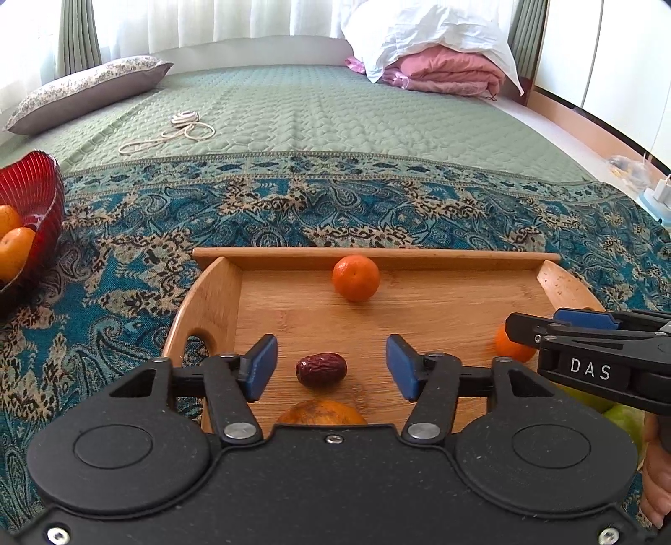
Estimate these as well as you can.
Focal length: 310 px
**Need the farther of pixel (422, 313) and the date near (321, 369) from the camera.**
pixel (422, 313)

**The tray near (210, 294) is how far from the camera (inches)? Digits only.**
8.3

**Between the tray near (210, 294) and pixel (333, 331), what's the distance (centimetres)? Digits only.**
9.2

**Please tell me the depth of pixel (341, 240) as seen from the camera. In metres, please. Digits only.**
0.307

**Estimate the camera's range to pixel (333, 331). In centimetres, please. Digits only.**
22.1

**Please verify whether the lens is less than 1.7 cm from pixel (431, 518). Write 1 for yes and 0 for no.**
0

